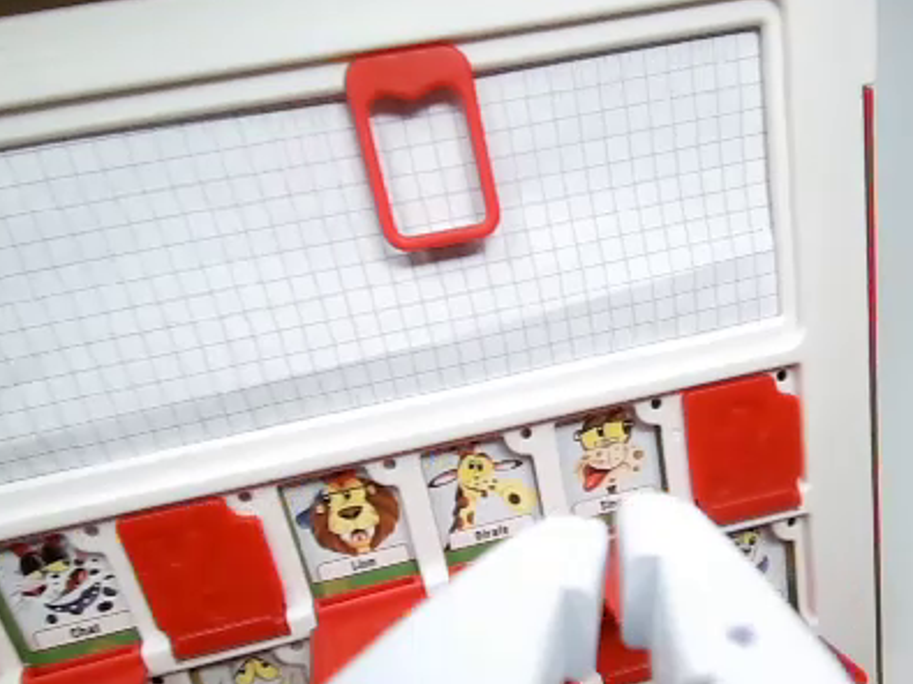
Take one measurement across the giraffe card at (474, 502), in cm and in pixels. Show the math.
Real span ≈ 2.5 cm
Edges: (436, 512), (536, 487)
Apparent span = √((536 - 436)² + (512 - 487)²) = 103 px
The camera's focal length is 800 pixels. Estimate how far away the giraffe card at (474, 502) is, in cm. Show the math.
Depth = focal length × real span / apparent span = 800 × 2.5 / 103 = 19.4 cm
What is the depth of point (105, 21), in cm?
13.7
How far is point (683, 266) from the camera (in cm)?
17.5
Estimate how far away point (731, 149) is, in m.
0.170
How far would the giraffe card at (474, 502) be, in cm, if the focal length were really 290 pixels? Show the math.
Depth = focal length × real span / apparent span = 290 × 2.5 / 103 = 7.0 cm
